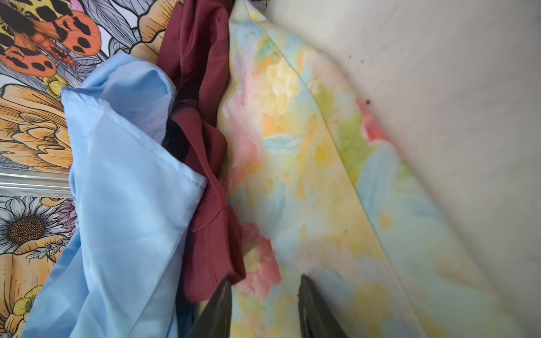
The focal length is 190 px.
Say which is nearer to the lens: pixel x=340, y=157 or pixel x=292, y=139. Reply in plain English.
pixel x=340, y=157
How far into the scene is the pastel floral cloth at x=292, y=163, counting from the camera? In meters, please. Roughly is fine. Reply in plain English.
Somewhere near 0.10 m.
Please report the distance between the lens and pixel x=338, y=152. In meters, please. Roughly is fine. Reply in plain English.
Approximately 0.08 m.
Please verify whether the lens is less than 0.3 m from pixel x=268, y=119. Reply YES or NO.
YES.
From this vantage point, how far off is pixel x=51, y=131? In meters, please. Roughly is fine. Reply in plain English.
0.33 m, roughly.
Depth estimate for pixel x=302, y=236, please. In meters, please. Roughly is fine. Reply in plain English.
It's 0.10 m away.
What's the straight distance from pixel x=302, y=236 over to the pastel floral cloth at x=292, y=163? In meters, please. Roughly is fine. Reply in plain English.
About 0.04 m, straight-line.
